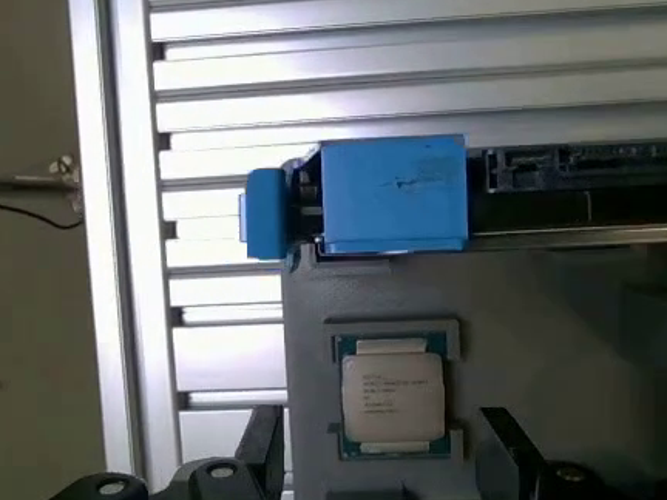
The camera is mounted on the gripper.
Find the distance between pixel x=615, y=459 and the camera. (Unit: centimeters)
Close to 26 cm.

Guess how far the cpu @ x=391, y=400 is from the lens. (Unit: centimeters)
Roughly 25 cm from the viewpoint.

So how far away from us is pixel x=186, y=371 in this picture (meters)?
About 0.28 m from the camera.

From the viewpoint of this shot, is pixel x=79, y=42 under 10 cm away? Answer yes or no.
no

